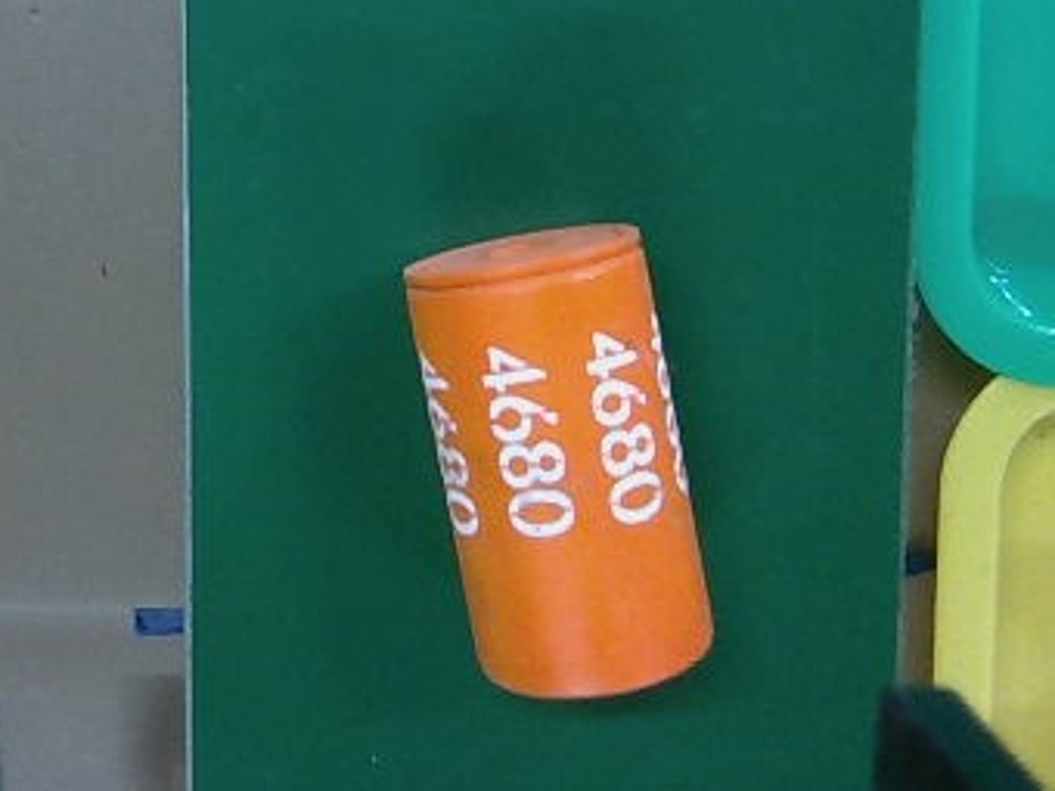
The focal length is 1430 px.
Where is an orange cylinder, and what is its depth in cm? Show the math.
Position in the image: (535, 324)
Opposite edges: (445, 488), (677, 443)
Apparent size = √((677 - 445)² + (488 - 443)²) = 236 px
True size ≈ 4.5 cm
Depth = focal length × true size / apparent size = 1430 × 4.5 / 236 = 27.3 cm
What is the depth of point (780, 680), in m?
0.297
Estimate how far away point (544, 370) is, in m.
0.257
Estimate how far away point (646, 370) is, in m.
0.268
